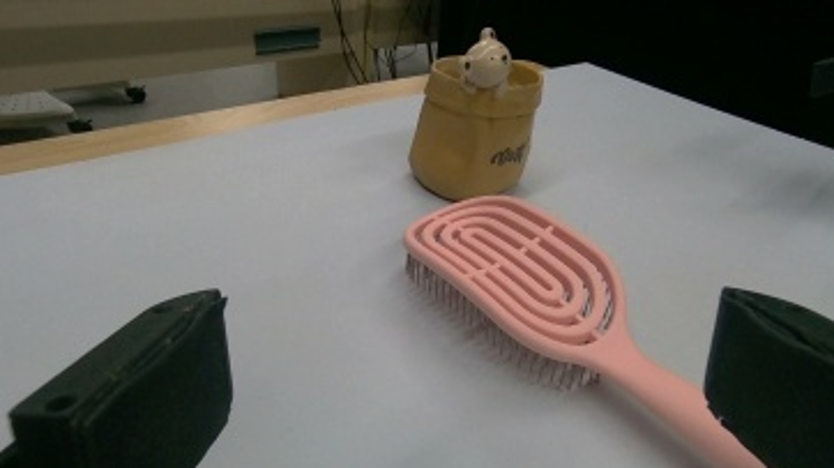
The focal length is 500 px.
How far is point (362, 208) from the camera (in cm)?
32.5
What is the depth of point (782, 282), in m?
0.305
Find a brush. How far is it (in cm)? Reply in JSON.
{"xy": [528, 280], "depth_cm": 23.0}
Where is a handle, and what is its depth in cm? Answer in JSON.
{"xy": [657, 386], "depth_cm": 19.8}
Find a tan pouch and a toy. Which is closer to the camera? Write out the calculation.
Tan pouch: pixel (471, 144), depth ≈ 31.6 cm
Toy: pixel (487, 61), depth ≈ 28.0 cm
Comparison: 28.0 < 31.6
Closer: toy
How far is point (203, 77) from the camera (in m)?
2.178
